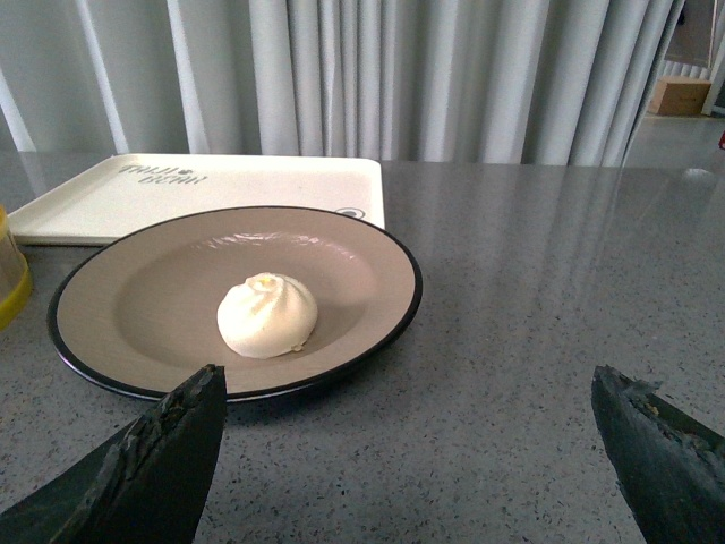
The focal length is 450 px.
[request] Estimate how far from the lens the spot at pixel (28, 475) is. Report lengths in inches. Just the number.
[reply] 8.6
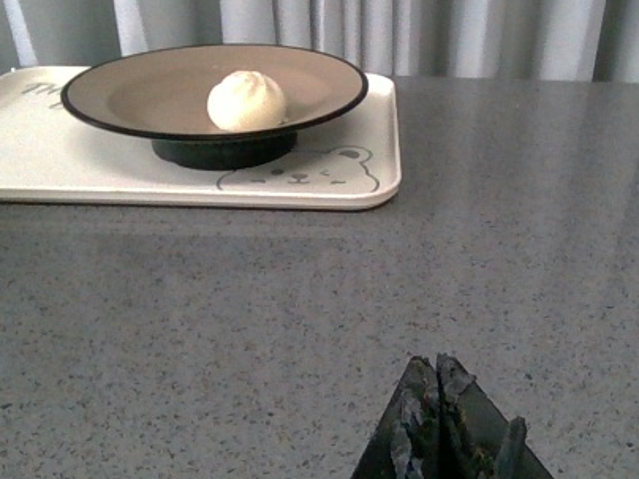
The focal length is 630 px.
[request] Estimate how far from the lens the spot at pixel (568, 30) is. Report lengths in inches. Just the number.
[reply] 25.8
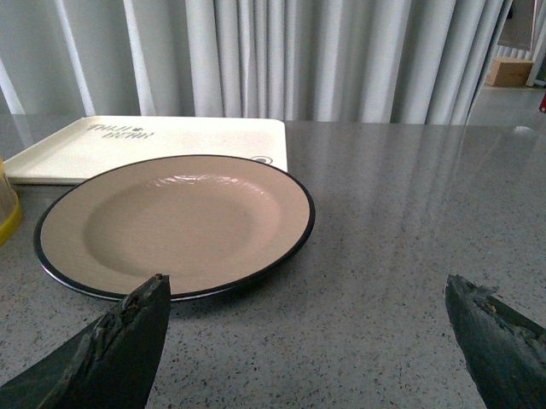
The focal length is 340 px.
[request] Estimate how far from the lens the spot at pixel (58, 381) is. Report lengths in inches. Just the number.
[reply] 2.4
